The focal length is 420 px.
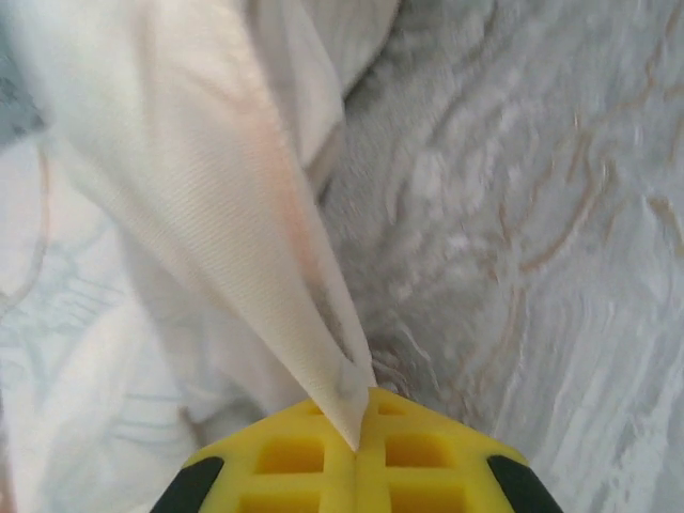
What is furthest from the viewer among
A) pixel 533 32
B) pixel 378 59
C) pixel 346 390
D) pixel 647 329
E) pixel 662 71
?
pixel 378 59

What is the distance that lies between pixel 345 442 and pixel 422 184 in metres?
0.142

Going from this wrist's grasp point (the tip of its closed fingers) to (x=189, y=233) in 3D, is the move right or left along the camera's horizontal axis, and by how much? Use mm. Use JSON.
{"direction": "left", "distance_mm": 23}

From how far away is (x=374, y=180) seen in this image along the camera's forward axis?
202mm

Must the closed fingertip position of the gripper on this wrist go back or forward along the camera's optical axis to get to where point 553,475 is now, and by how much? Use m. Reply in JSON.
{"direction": "forward", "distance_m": 0.044}

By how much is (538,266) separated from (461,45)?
0.117 meters

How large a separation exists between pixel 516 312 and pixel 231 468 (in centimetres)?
12.5

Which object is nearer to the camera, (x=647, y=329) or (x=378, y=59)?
(x=647, y=329)

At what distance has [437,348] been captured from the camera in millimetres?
166

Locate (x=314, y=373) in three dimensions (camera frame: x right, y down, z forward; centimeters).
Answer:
(-0.5, 1.8, 6.4)

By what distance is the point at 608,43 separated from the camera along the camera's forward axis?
169 mm

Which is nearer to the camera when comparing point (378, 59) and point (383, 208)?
point (383, 208)

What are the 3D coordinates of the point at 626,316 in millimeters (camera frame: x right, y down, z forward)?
(94, 20, 140)

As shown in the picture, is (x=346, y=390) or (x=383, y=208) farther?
(x=383, y=208)

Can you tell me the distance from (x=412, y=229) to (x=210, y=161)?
13.7 centimetres

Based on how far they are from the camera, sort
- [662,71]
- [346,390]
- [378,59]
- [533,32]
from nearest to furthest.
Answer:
[346,390]
[662,71]
[533,32]
[378,59]

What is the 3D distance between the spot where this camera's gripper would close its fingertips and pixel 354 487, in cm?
3.7

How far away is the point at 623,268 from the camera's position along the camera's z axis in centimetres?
14.4

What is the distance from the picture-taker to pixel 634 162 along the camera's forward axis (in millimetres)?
152

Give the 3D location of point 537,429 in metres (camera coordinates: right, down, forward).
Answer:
(0.065, 0.059, 0.142)

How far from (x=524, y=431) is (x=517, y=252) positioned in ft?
0.212

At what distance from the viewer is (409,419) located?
0.246ft

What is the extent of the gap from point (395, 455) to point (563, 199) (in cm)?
12.9

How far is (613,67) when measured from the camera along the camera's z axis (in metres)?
0.166

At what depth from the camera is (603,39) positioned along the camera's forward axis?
17.1cm

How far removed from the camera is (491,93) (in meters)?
0.187

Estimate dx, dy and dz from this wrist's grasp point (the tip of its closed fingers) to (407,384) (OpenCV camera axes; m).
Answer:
(0.023, 0.016, 0.074)
